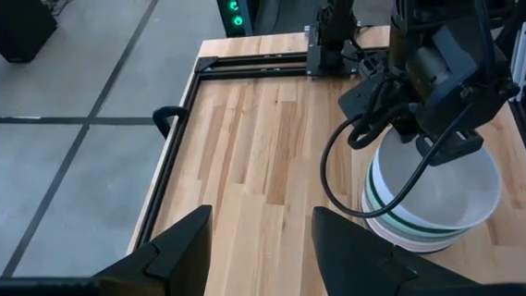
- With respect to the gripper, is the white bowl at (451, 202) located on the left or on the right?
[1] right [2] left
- 1
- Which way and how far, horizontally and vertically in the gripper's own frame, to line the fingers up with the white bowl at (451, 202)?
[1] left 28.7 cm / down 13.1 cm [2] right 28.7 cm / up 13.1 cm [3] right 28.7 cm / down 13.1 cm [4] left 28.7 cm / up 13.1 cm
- 3
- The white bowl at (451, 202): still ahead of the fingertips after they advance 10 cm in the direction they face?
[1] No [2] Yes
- 2
